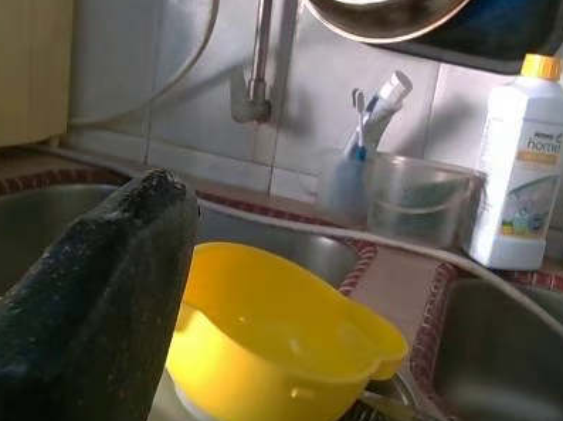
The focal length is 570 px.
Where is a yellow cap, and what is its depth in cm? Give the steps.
Position in the image: (536, 65)
Edge pixels: (523, 63), (561, 70)
Size in pixels = √((561 − 523)² + (70 − 63)²) = 39 px
Real size ≈ 3.7 cm
Distance from the camera = focal length × real size ÷ size in pixels = 570 × 3.7 ÷ 39 = 54.1 cm
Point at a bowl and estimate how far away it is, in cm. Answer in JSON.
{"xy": [284, 328], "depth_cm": 30.1}
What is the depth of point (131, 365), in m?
0.071
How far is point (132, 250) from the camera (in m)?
0.071
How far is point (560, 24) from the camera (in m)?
0.601
